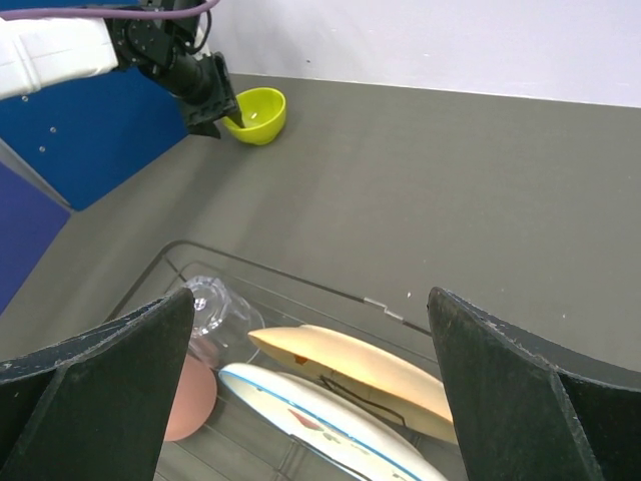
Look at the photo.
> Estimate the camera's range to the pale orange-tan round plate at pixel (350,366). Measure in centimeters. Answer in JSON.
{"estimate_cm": 23.6}
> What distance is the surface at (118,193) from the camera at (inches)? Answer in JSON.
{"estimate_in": 27.1}
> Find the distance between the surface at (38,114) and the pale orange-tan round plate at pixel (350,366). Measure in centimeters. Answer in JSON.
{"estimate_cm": 61.6}
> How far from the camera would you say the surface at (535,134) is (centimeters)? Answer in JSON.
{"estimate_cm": 58.6}
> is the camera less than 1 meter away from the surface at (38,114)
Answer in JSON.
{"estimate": true}
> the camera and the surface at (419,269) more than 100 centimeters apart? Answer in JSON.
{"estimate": false}
